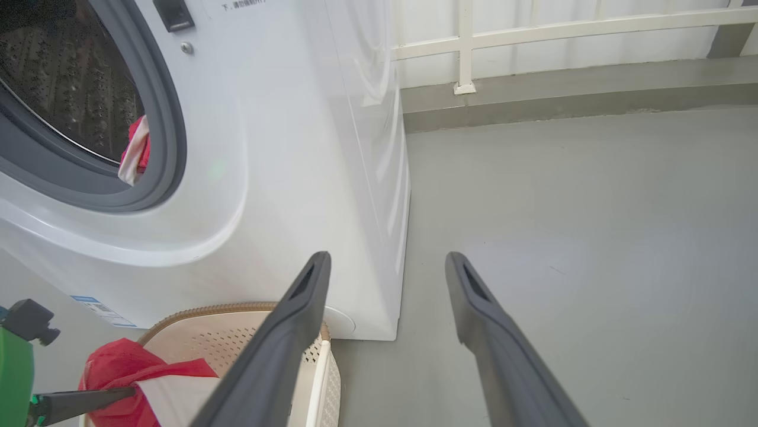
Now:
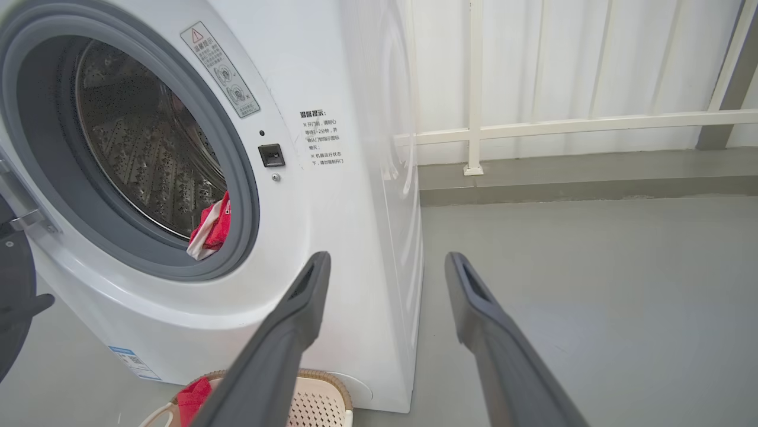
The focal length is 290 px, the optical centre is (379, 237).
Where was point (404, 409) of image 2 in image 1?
[390, 337]
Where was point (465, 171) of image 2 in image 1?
[456, 89]
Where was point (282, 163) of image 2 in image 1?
[189, 23]
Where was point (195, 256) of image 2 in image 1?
[130, 182]
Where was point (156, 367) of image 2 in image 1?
[123, 314]
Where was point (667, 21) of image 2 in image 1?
out of view
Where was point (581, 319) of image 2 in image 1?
[578, 240]
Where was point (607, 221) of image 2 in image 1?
[608, 138]
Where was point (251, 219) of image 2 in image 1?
[172, 118]
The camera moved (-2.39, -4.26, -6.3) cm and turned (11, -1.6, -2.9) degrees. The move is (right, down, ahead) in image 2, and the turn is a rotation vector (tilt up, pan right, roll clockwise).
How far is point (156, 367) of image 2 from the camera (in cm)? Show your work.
In image 1: (123, 314)
Lens distortion: small
Corrected for the turn = (123, 314) rotated by (-11, 1.6, 2.9) degrees = (115, 361)
Disparity in x = 115 - 156 = -41 px
Pixels from centre = 115 - 379 = -264 px
Depth = (focal length · move right - pixels from centre · move ahead) / disparity = (290 · (-2.39) - (-264) · (-6.3)) / (-41) = (-693.1 - 1663.2) / (-41) = -2356.3 / (-41) = 57.5 cm
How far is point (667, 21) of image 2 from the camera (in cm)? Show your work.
In image 1: out of view, so can't triangulate
Depth by eye ≈ 85.1 cm
